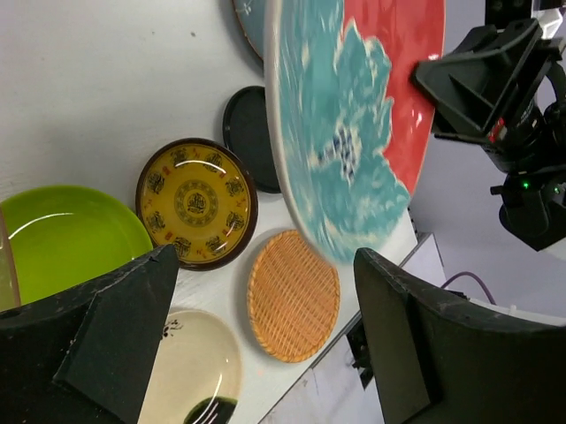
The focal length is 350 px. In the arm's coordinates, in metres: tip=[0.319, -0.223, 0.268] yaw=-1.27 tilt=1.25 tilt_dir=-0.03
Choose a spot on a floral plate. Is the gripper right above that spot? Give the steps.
Floral plate: at (354, 114)
Spot straight below the gripper: (92, 276)
Offset right in the image ~ 0.062 m
Offset up in the image ~ 0.088 m
Image right, in the arm's axes = (cos(yaw), sin(yaw)) = (cos(-1.27), sin(-1.27)) = (0.296, -0.955)
Image up, in the arm's axes = (-sin(yaw), cos(yaw)) = (0.955, 0.296)
Move = offset right * image right + offset up * image up = 0.062 * (0.296, -0.955) + 0.088 * (0.955, 0.296) = (0.102, -0.033) m
Goal = tip + move = (0.319, -0.223) + (0.102, -0.033) = (0.421, -0.256) m
Distance to move = sqrt(0.102**2 + (-0.033)**2) = 0.107 m
Lined up (within 0.02 m)? 0.107 >= 0.02, so no
